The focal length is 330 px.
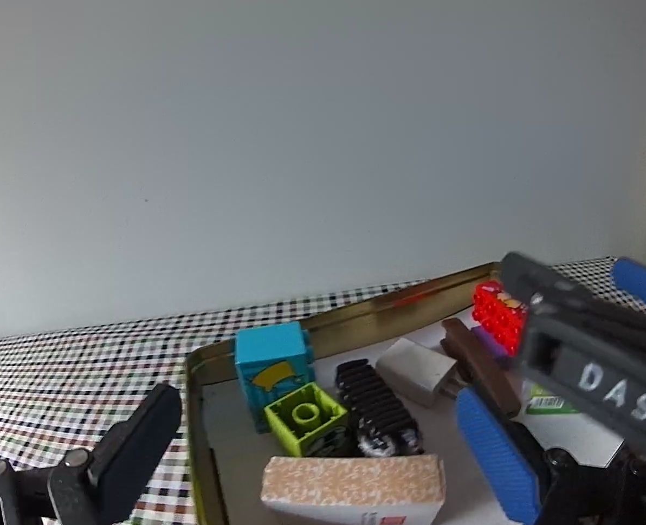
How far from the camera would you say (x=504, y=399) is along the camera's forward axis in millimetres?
167

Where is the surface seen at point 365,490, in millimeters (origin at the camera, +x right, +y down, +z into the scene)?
(17, 91, 110)

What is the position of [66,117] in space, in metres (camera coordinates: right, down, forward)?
(-0.331, -0.201, 0.307)

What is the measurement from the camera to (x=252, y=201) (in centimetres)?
37.9

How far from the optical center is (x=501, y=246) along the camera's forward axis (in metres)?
0.429

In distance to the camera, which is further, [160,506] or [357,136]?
[357,136]

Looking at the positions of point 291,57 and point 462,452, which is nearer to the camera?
point 462,452

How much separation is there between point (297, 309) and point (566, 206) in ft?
1.420

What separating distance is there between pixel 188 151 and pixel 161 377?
24.9cm

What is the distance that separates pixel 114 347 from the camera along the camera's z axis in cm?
31.4

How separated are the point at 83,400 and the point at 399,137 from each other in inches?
17.31

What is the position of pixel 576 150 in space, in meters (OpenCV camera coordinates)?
(0.380, -0.179, 0.371)

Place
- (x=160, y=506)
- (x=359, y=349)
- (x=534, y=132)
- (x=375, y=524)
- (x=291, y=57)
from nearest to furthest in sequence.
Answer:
(x=375, y=524) < (x=160, y=506) < (x=359, y=349) < (x=291, y=57) < (x=534, y=132)

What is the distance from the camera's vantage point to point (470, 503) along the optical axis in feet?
0.416

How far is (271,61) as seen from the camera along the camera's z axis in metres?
0.320

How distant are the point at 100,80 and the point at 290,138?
0.260 meters

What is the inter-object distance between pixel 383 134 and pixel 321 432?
1.068 ft

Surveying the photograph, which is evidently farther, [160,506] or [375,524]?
[160,506]

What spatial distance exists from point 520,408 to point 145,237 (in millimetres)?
427

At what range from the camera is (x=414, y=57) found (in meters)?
0.325

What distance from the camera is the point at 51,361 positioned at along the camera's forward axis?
0.951ft

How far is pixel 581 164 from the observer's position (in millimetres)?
380

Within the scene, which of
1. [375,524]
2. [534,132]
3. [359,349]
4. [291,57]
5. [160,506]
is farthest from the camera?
[534,132]
